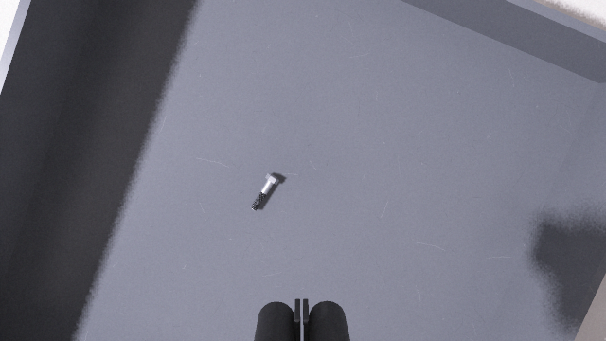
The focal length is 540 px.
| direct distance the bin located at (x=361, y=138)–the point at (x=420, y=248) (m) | 0.069 |
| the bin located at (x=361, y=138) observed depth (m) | 0.288 |
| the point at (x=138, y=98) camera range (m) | 0.282 |
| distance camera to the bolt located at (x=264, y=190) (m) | 0.285 |
